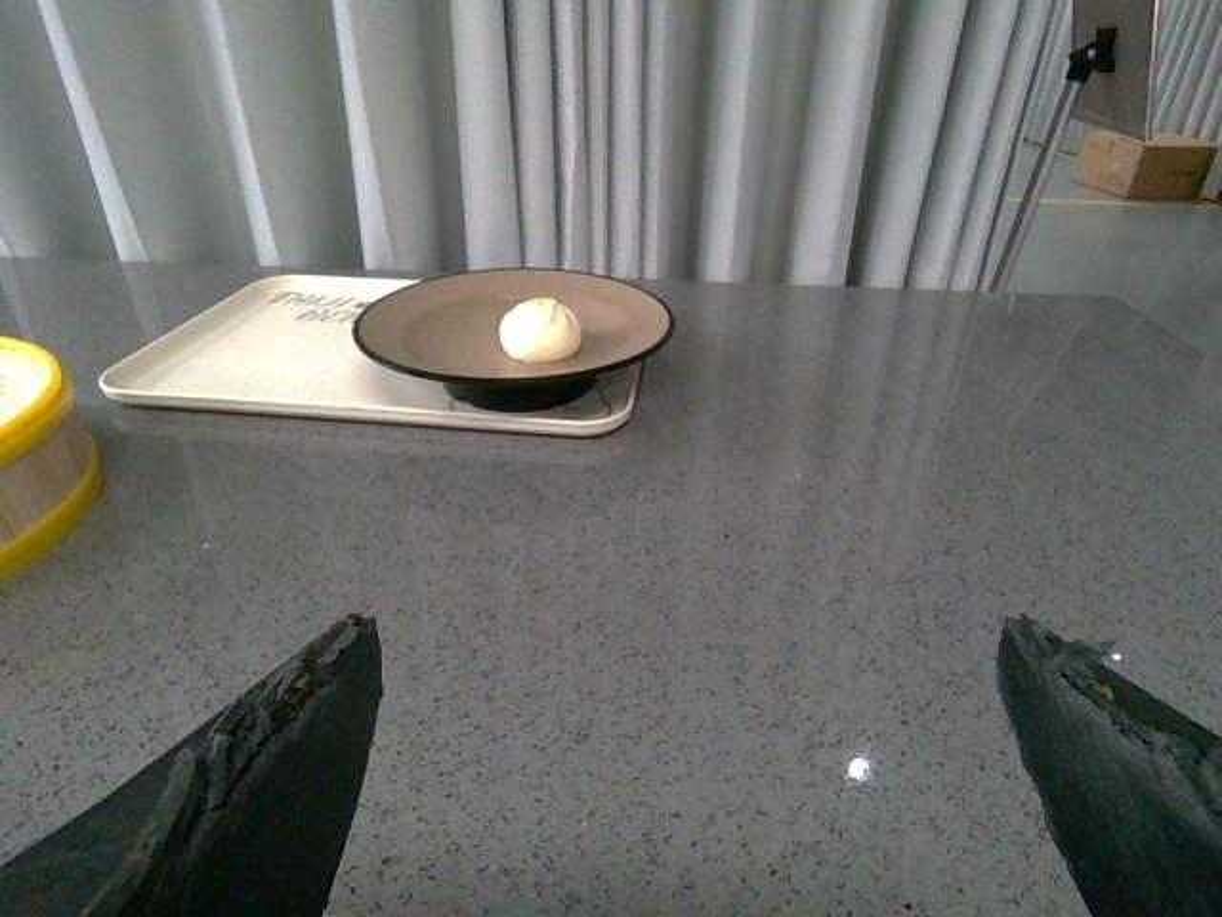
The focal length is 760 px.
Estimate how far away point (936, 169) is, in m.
0.730
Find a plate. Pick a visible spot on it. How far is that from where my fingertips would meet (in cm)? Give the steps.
Where the fingertips would meet: pixel (671, 639), depth ~ 10.0 cm
Plate: pixel (434, 329), depth ~ 57.1 cm
Forward = object depth - fingertip depth = 57.1 - 10.0 = 47.1 cm
Right of the fingertips ~ -14.1 cm
Down from the fingertips ~ -12.7 cm
Distance = sqrt(forward**2 + right**2 + down**2) = sqrt(47.1**2 + (-14.1)**2 + (-12.7)**2) = 50.8 cm
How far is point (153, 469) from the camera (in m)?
0.446
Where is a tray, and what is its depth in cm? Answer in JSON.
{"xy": [273, 348], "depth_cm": 60.2}
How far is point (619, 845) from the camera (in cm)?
24.8
